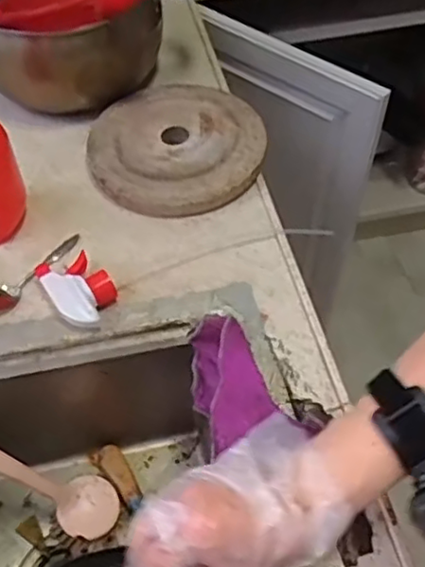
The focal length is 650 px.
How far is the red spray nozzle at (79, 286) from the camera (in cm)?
64.0
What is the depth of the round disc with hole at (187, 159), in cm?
77.0
